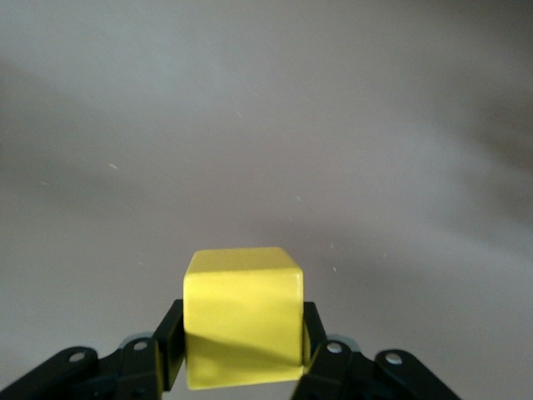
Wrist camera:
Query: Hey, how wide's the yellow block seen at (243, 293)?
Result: 0.050 meters
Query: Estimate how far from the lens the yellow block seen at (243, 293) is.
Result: It's about 0.135 meters away.
